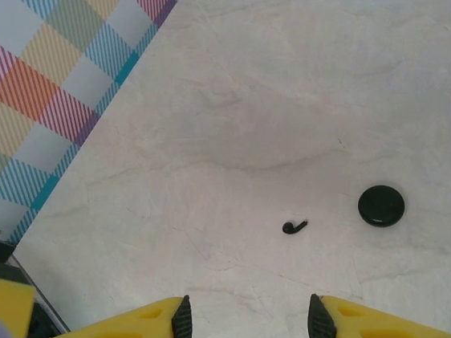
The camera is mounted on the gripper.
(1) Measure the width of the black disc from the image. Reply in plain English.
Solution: Probably around 4.9 cm.
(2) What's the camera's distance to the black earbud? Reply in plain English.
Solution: Depth: 40.2 cm.
